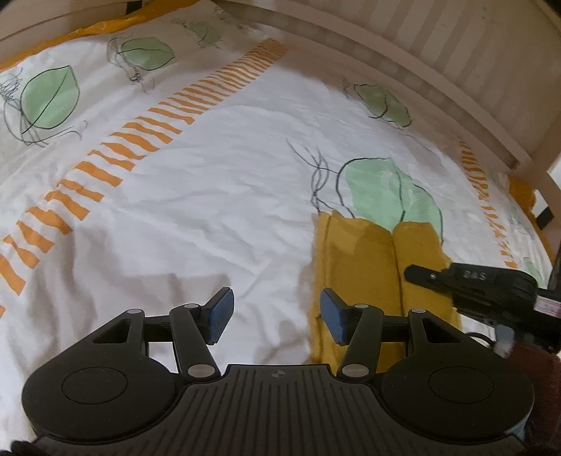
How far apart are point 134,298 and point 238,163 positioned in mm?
241

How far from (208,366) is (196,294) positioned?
179 mm

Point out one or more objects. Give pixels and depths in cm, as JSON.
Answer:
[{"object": "white bedsheet", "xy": [217, 196], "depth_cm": 31.7}, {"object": "small mustard-yellow knit garment", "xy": [364, 259], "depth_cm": 32.4}]

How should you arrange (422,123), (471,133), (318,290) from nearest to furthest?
(318,290) < (422,123) < (471,133)

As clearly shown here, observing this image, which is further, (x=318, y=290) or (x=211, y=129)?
(x=211, y=129)

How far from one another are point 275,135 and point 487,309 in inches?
16.46

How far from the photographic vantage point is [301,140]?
18.48 inches

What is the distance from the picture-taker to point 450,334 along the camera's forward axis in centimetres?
7.3

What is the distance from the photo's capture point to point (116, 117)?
0.352 meters

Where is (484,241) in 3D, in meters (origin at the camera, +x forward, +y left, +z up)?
(0.487, -0.499, -0.010)

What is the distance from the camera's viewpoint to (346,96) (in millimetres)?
690

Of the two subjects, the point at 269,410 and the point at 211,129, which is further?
the point at 211,129

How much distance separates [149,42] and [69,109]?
0.969 feet

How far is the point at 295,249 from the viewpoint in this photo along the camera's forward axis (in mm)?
309

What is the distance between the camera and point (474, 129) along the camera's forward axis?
2.914 ft

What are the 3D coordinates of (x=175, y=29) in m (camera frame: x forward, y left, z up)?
(0.509, 0.281, 0.571)

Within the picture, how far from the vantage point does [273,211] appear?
33.4cm

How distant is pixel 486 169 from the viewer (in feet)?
2.609
